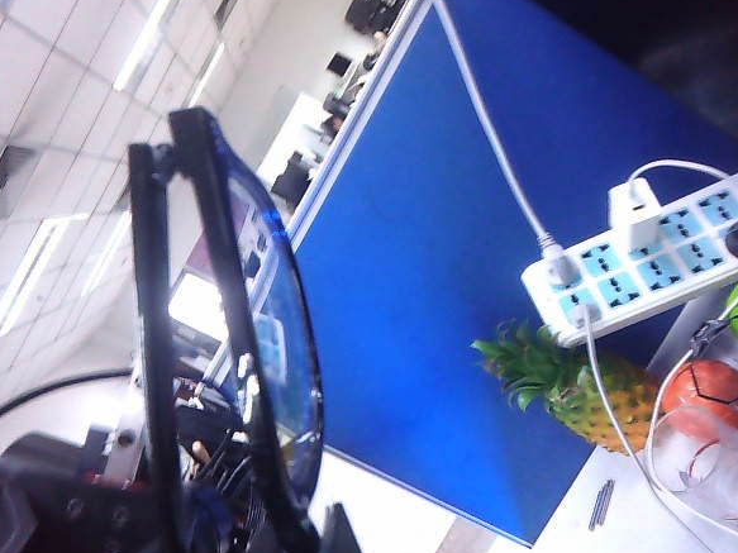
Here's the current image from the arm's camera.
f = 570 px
Tell me how far into the scene the spot at column 631, row 91 sits, measured from the camera. No need to be exact.
640 mm
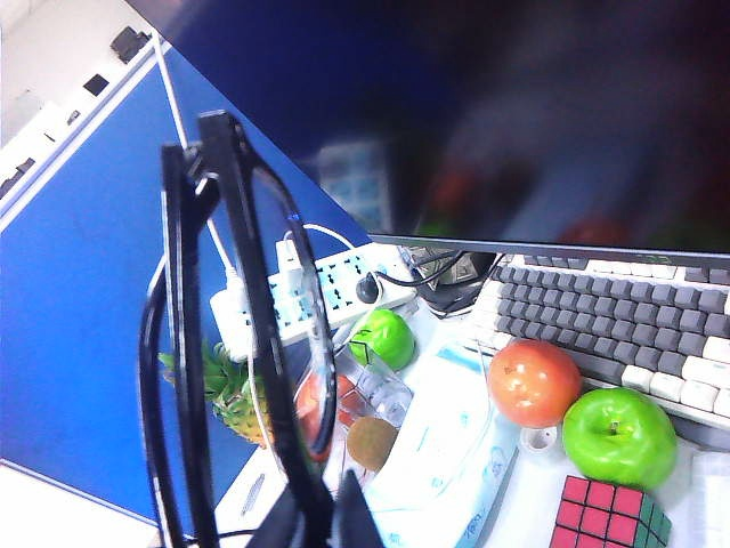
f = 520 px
Tell me how far into the scene the spot at column 487, row 227 sits, measured from the camera. No need to be exact.
399 mm
